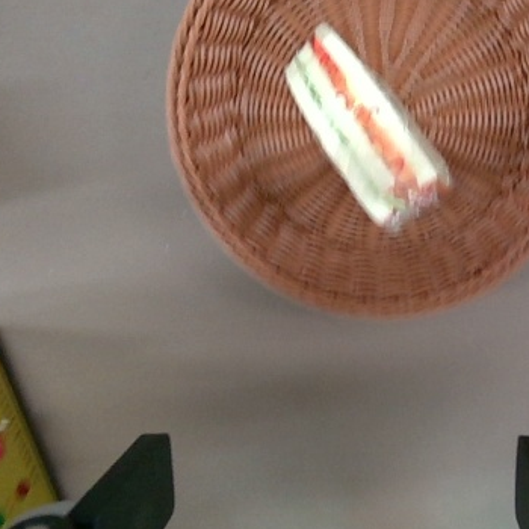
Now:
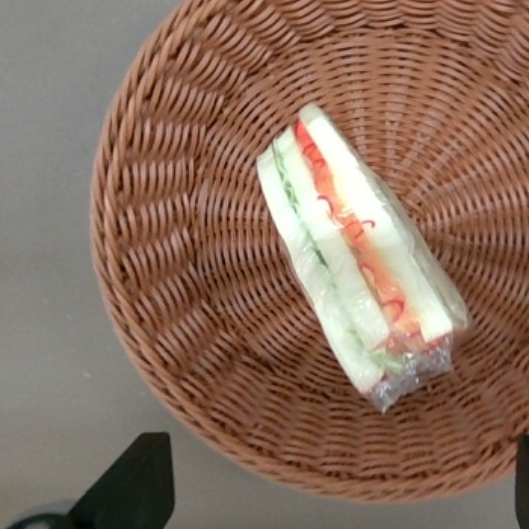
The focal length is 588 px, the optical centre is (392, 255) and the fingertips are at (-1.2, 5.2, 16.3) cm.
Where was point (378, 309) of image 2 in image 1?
[386, 167]
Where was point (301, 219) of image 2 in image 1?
[325, 111]
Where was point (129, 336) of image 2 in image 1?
[205, 208]
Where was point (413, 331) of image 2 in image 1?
[411, 181]
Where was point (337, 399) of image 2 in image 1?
[359, 248]
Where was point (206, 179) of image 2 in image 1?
[245, 87]
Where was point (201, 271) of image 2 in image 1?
[248, 159]
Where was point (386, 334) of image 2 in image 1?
[393, 184]
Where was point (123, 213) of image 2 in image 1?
[191, 119]
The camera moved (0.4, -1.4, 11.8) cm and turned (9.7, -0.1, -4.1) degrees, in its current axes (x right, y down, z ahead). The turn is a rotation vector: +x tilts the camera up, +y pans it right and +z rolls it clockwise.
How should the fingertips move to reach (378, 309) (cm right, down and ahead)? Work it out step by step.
In image 1: (386, 167)
Lens distortion: small
Without the rotation = (386, 167) rotated by (-9.7, 0.1, 4.1) degrees = (390, 267)
Shift in y = 267 - 309 = -42 px
Pixels from centre = 267 - 255 = 12 px
Depth = (focal length × move down - pixels from centre × move ahead) / shift = (588 × (-1.4) - 12 × 11.8) / (-42) = (-823.2 - 141.6) / (-42) = -964.8 / (-42) = 23.0 cm
Right of the camera = (x - centre x) × depth / focal length = (378 - 392) × 23.0 / 588 = -0.5 cm
Down from the camera = (y - centre y) × depth / focal length = (309 - 255) × 23.0 / 588 = 2.1 cm
Offset = (right, down, depth) - fingertips = (-0.5, 2.1, 23.0) - (-1.2, 5.2, 16.3) = (0.7, -3.1, 6.7) cm
Between the fingers? no
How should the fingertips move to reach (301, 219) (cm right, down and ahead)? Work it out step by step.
In image 1: (325, 111)
Lens distortion: small
Without the rotation = (325, 111) rotated by (-9.7, 0.1, 4.1) degrees = (335, 209)
Shift in x = 335 - 301 = 34 px
Pixels from centre = 335 - 392 = -57 px
Depth = (focal length × move right - pixels from centre × move ahead) / shift = (588 × 0.4 - (-57) × 11.8) / 34 = (235.2 - (-672.6)) / 34 = 907.8 / 34 = 26.7 cm
Right of the camera = (x - centre x) × depth / focal length = (301 - 392) × 26.7 / 588 = -4.1 cm
Down from the camera = (y - centre y) × depth / focal length = (219 - 255) × 26.7 / 588 = -1.6 cm
Offset = (right, down, depth) - fingertips = (-4.1, -1.6, 26.7) - (-1.2, 5.2, 16.3) = (-2.9, -6.8, 10.4) cm
Between the fingers? no
